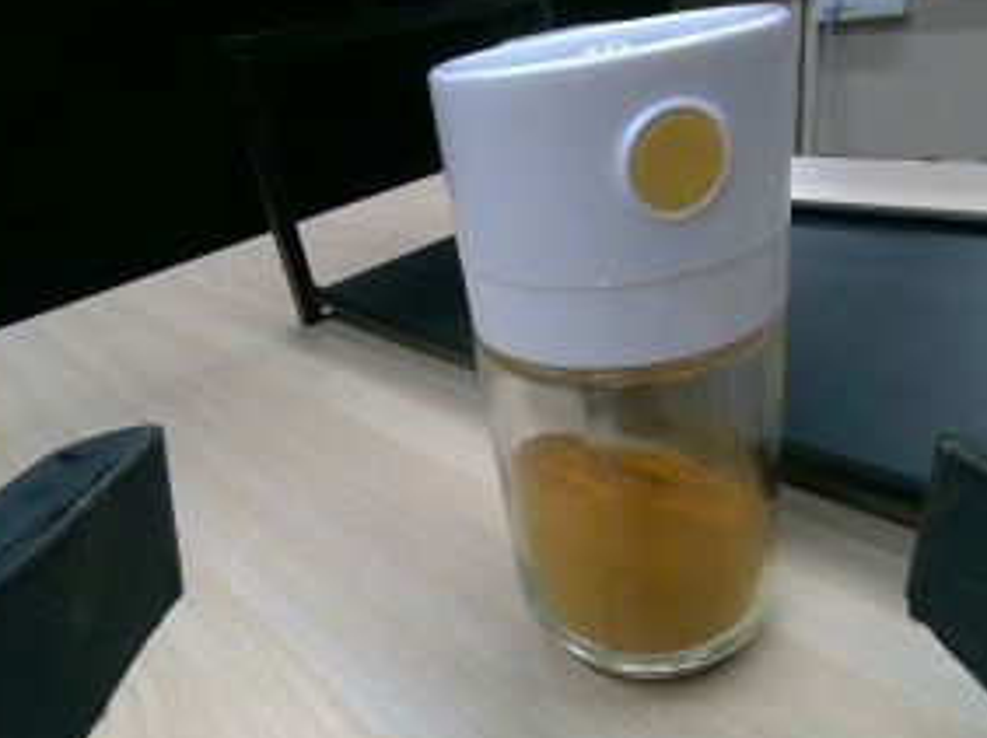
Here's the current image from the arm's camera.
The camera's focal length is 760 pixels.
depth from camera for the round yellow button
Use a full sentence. The round yellow button appears at a camera distance of 11.0 centimeters.
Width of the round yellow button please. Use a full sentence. The round yellow button measures 1.4 centimeters across.
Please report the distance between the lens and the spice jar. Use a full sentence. From the lens, the spice jar is about 10.7 centimeters away.
